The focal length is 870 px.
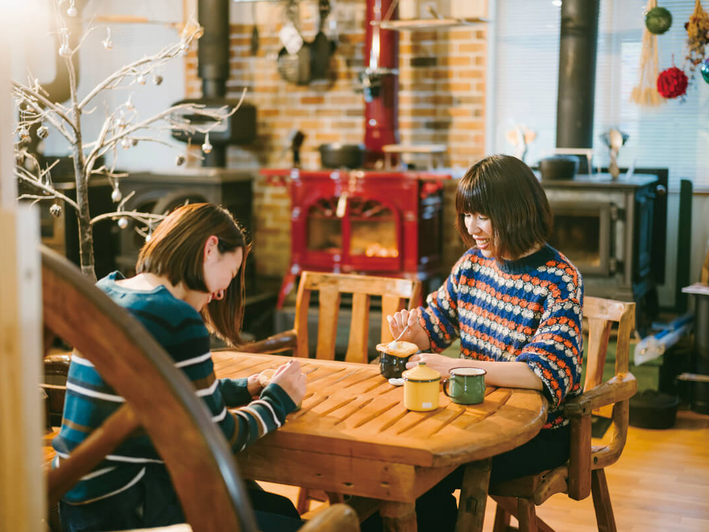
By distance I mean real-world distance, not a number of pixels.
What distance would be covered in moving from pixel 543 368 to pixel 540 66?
3118 millimetres

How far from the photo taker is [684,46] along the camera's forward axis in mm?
4353

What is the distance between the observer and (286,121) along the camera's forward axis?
16.6ft

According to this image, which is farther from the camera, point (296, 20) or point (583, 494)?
point (296, 20)

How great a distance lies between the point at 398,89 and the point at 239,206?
1.08m

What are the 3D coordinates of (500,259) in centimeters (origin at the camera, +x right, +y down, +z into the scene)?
(36, -2, 219)

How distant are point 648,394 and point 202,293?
2.73 metres

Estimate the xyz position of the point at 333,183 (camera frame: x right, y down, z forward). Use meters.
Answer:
(-0.11, -0.41, 4.37)

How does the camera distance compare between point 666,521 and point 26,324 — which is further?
point 666,521

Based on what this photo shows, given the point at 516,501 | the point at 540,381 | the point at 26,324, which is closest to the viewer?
the point at 26,324

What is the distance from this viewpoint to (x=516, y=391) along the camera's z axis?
6.35 feet

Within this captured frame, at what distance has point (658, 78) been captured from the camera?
408cm

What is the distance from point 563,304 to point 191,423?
3.99 ft

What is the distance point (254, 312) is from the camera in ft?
15.9

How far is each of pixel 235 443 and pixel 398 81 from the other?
3437 mm

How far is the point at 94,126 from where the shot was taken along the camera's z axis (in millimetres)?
5437

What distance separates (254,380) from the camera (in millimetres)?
1894

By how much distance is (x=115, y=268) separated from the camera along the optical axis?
200 inches

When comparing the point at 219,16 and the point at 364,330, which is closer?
the point at 364,330

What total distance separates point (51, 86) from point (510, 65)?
2.51 metres

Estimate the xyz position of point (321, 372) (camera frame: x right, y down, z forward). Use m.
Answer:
(-0.08, 0.26, 2.14)

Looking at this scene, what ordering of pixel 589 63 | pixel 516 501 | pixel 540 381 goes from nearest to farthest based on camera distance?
pixel 540 381, pixel 516 501, pixel 589 63

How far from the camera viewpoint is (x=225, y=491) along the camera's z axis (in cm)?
103
